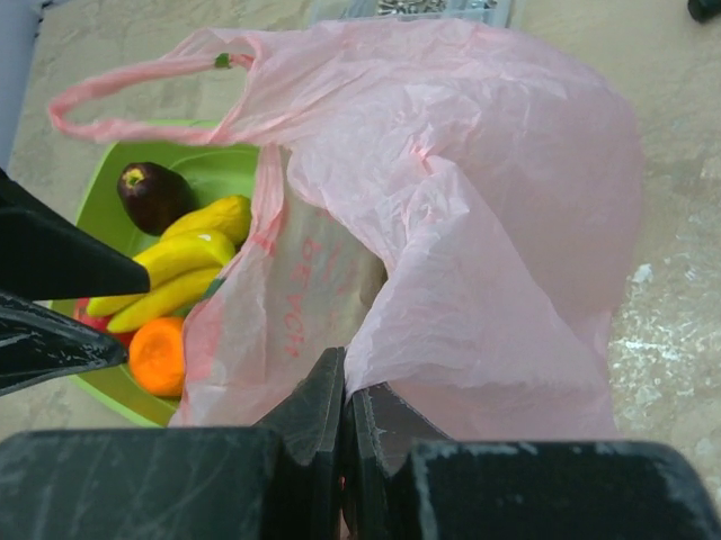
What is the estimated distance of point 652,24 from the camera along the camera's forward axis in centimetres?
39.4

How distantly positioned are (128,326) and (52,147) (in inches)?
16.21

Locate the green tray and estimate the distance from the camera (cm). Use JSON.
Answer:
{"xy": [207, 169], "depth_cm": 54.4}

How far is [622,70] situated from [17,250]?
43.8cm

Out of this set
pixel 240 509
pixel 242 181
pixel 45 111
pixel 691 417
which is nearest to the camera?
pixel 240 509

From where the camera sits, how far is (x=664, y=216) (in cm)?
35.9

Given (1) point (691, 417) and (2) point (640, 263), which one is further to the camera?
(2) point (640, 263)

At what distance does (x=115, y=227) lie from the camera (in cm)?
54.8

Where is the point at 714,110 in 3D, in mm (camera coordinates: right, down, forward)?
(261, -118, 361)

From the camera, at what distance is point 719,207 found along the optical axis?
34.6 cm

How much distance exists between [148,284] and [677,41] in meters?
0.425

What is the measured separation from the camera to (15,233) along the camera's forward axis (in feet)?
0.734

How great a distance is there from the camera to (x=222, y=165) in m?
0.530

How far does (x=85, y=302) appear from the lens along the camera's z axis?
501 millimetres

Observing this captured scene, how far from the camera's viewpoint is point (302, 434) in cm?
7.8

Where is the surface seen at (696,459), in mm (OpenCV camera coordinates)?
(221, 125, 319)

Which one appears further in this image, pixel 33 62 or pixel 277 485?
pixel 33 62

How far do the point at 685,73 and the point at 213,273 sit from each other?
1.414 ft
